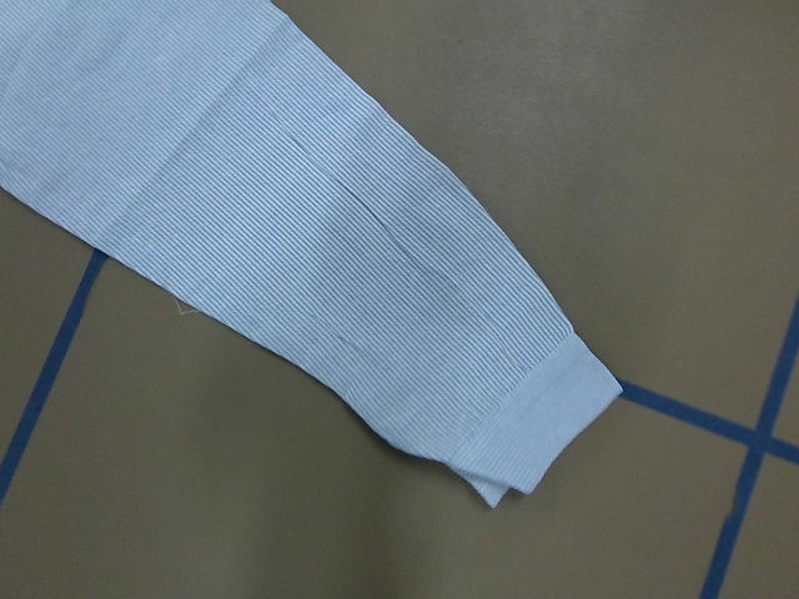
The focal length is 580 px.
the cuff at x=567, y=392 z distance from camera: 33 cm
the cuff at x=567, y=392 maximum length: 10 cm
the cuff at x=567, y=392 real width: 4 cm
